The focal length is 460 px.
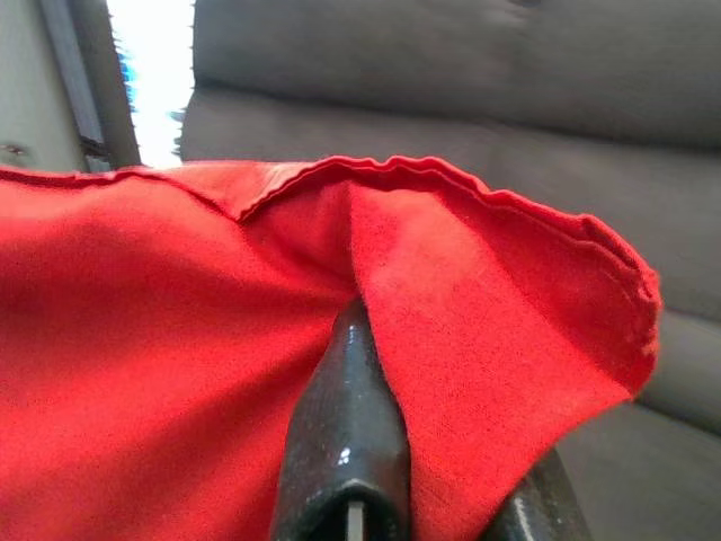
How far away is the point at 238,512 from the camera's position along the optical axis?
0.298 feet

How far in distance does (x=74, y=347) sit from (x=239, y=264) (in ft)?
0.162

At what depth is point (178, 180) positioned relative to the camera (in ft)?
0.362

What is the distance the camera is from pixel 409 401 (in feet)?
0.189

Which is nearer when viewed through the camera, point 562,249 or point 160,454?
point 562,249

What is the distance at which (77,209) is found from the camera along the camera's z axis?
10.5cm

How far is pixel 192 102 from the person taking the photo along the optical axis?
0.942m

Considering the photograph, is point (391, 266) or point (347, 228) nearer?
point (391, 266)

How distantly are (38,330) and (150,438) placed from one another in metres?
0.045

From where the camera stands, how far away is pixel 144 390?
4.07 inches

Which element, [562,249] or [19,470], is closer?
[562,249]

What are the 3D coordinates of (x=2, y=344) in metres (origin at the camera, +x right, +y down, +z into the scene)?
(-0.091, 0.020, 0.115)

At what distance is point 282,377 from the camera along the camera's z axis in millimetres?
100

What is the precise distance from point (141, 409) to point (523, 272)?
86 millimetres

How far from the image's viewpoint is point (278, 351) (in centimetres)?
10.1

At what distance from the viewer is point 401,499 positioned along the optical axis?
49 millimetres

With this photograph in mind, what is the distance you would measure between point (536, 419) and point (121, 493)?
0.087 meters

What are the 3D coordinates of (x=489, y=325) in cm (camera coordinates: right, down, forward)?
(1.8, 0.8, 6.3)

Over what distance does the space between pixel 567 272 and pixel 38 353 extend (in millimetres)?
123

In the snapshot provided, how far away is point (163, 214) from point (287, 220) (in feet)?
0.095

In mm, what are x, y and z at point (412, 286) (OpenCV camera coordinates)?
(7, 3, 66)
